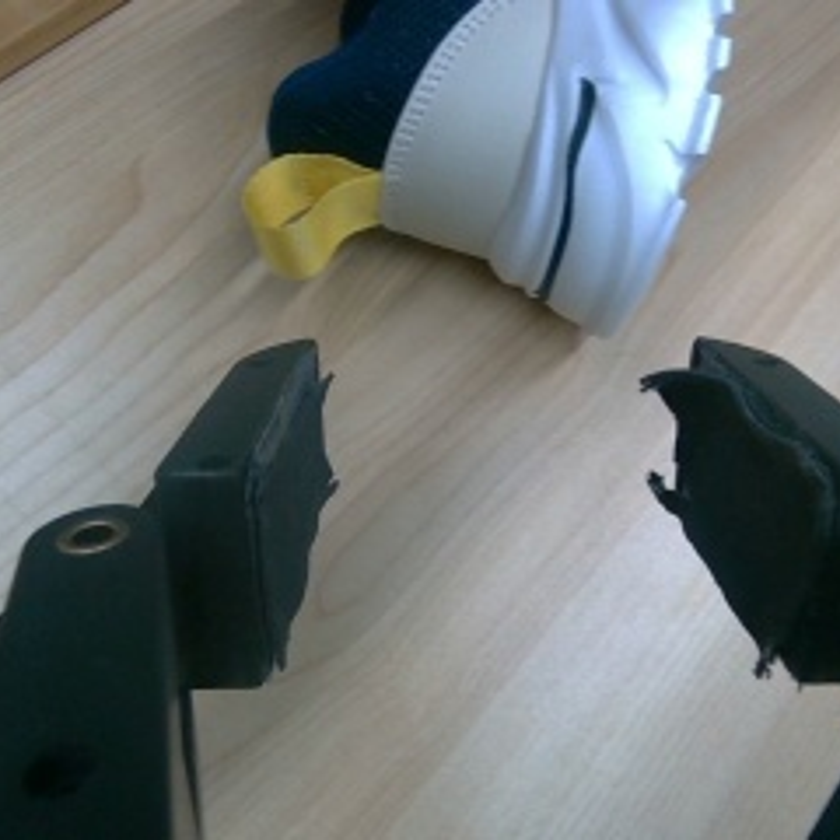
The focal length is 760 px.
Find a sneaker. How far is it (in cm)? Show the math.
Location: (498, 124)
Edges: (279, 93), (692, 173)
Size in pixels = √((692 - 279)² + (173 - 93)²) = 421 px
True size ≈ 10.3 cm
Depth = focal length × true size / size in pixels = 760 × 10.3 / 421 = 18.6 cm
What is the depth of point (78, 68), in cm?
22.8
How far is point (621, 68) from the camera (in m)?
0.176
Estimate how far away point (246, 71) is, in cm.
23.7
